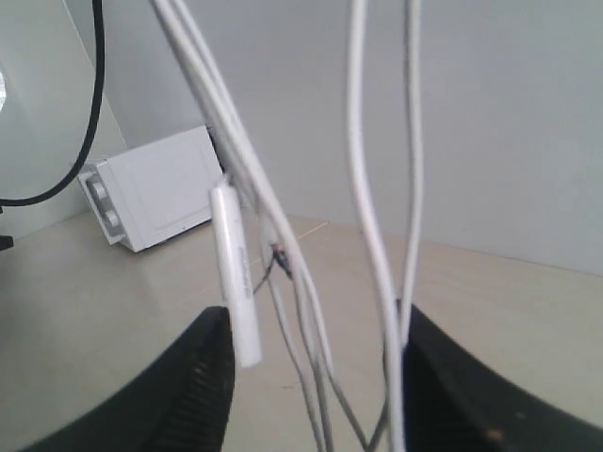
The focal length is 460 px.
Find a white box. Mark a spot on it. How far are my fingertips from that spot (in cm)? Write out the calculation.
Where the fingertips would meet: pixel (306, 338), depth ≈ 12.0 cm
White box: pixel (147, 193), depth ≈ 118.9 cm
Ahead = object depth - fingertip depth = 118.9 - 12.0 = 106.9 cm
Right of the fingertips ≈ -39.2 cm
Down from the fingertips ≈ -7.1 cm
Distance = √(ahead² + right² + down²) = √(106.9² + (-39.2)² + (-7.1)²) = 114.1 cm
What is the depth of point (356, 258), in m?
0.795
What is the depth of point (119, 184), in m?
1.151
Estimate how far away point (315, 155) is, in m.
0.938
